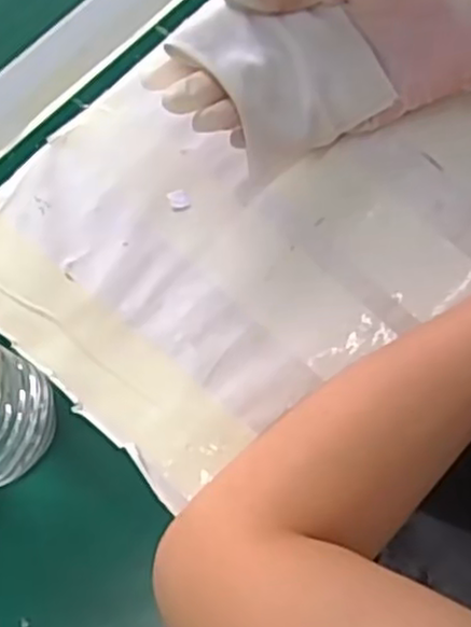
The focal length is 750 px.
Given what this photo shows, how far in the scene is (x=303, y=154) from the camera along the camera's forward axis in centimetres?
41.1

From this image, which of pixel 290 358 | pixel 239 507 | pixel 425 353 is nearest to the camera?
pixel 239 507

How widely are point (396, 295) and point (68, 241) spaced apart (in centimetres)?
17.9

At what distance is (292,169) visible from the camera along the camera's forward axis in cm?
41.5

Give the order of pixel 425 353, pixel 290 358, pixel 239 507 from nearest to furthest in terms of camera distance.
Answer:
pixel 239 507
pixel 425 353
pixel 290 358

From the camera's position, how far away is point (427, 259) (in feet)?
1.311

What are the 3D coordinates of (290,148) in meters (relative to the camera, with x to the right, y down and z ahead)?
(0.030, -0.087, 0.399)

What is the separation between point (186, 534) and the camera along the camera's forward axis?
323mm

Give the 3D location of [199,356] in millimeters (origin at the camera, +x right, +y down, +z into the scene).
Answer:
(-18, 23, 393)

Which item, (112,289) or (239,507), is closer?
(239,507)

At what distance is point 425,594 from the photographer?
25.2 centimetres

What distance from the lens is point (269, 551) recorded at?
28.9cm

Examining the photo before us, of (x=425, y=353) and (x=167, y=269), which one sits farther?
(x=167, y=269)

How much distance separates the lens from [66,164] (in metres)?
0.420

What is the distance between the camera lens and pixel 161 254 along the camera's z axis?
409 mm

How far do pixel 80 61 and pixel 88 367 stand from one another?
17.8 centimetres

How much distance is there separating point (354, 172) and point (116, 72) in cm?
14.8

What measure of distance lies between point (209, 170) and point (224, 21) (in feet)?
0.260

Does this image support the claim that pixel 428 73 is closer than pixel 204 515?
No

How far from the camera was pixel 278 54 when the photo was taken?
389mm

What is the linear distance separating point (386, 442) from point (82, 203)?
21.1cm

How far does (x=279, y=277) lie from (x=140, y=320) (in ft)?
0.255

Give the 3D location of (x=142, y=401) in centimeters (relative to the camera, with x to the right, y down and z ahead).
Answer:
(-4.7, 4.6, 38.7)
